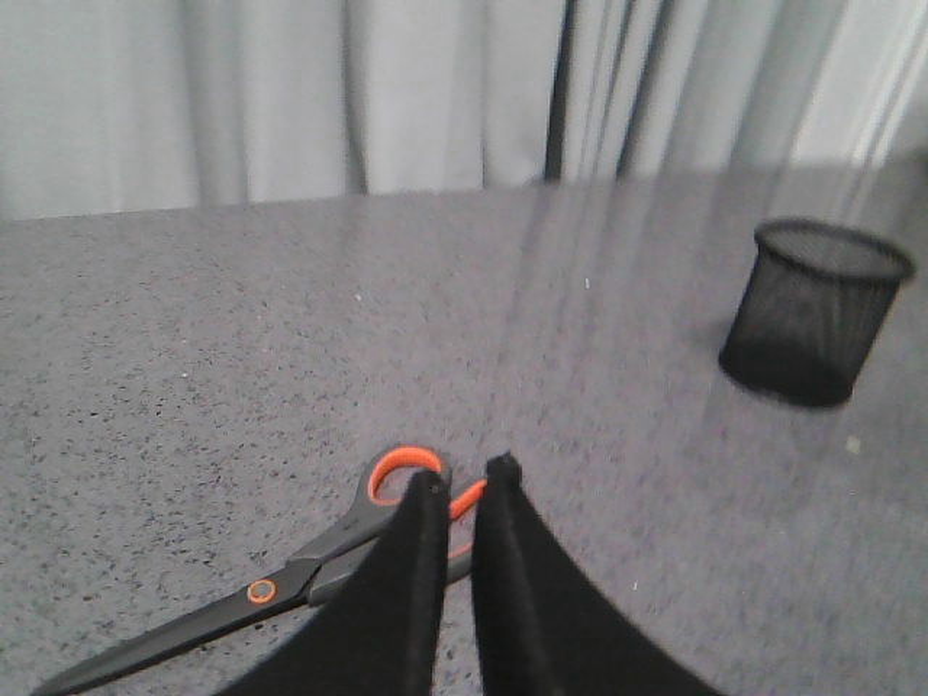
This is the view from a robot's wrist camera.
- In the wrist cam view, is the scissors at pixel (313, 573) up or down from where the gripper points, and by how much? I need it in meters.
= down by 0.125
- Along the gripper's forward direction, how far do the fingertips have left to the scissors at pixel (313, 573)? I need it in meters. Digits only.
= 0.139
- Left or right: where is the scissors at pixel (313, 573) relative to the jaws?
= left
